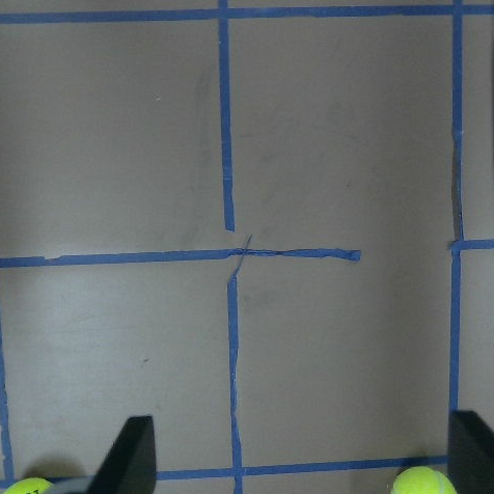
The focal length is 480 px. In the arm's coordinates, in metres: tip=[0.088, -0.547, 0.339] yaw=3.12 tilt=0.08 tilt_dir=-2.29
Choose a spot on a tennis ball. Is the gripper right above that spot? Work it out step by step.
Tennis ball: at (418, 482)
Where the gripper would land: (260, 292)
Offset right in the picture ≈ 0.157 m
Offset up in the picture ≈ -0.199 m
Picture right, in the arm's axes = (cos(yaw), sin(yaw)) = (cos(3.12), sin(3.12)) = (-1.000, 0.022)
Picture up, in the arm's axes = (-sin(yaw), cos(yaw)) = (-0.022, -1.000)
Move = offset right * picture right + offset up * picture up = 0.157 * (-1.000, 0.022) + (-0.199) * (-0.022, -1.000) = (-0.153, 0.202) m
Target = tip + move = (0.088, -0.547) + (-0.153, 0.202) = (-0.065, -0.345) m
Length of the move = sqrt((-0.153)^2 + 0.202^2) = 0.253 m
Lined up (within 0.02 m)? 0.253 >= 0.02, so no
